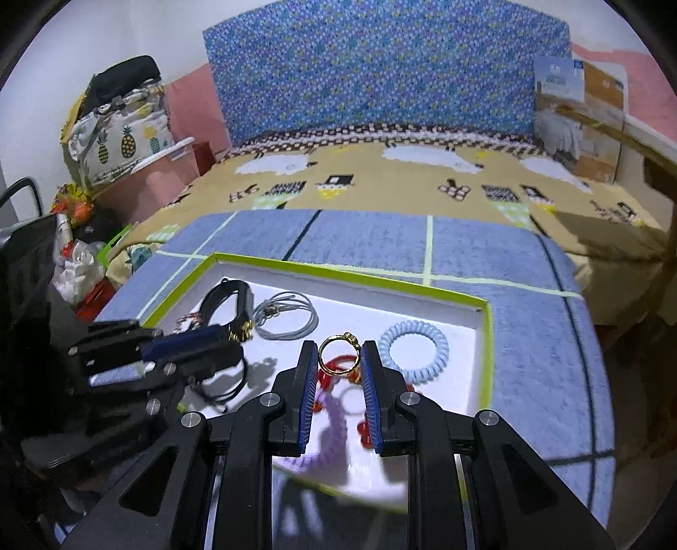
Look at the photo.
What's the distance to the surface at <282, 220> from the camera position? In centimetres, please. 36.5 cm.
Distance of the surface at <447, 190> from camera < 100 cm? Yes.
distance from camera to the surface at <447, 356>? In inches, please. 6.8 in.
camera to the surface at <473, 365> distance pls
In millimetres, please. 167 mm.
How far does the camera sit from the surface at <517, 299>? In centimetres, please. 20.2 cm.
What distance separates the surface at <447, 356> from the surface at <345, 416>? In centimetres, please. 8.4 cm.
